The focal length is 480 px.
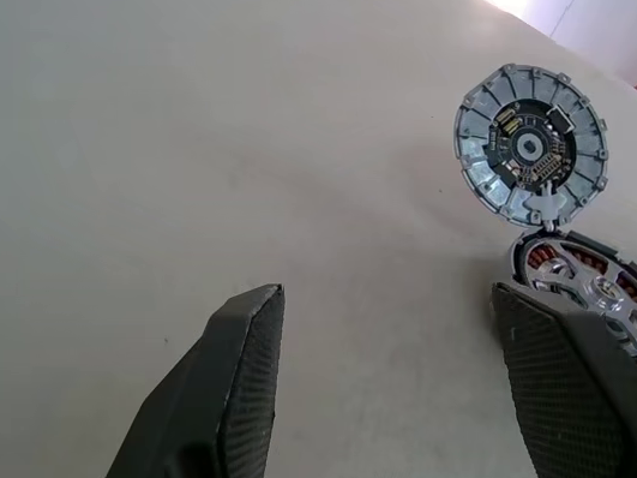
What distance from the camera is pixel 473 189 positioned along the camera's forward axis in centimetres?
22.2

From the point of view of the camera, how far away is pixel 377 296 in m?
0.20

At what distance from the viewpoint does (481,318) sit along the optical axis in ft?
0.68

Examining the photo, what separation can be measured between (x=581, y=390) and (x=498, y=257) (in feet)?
0.60

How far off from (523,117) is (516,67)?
2.4cm

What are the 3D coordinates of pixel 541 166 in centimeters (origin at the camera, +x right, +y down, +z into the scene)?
(10.9, -3.5, 23.0)

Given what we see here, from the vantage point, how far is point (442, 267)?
223 mm

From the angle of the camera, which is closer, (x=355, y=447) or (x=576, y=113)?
(x=355, y=447)

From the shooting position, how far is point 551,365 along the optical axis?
0.247ft

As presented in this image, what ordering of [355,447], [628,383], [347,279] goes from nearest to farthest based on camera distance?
[628,383]
[355,447]
[347,279]

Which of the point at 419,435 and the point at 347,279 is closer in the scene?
the point at 419,435

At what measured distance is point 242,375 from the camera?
0.228 ft

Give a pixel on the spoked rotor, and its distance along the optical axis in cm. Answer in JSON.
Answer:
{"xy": [601, 296], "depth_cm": 20.5}

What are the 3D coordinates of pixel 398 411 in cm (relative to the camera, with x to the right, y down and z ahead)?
(2.9, 6.1, 16.6)

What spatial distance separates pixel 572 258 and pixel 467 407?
0.09 m

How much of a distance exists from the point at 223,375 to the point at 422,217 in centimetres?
19.3

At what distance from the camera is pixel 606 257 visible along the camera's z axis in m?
0.22

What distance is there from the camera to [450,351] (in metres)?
0.19
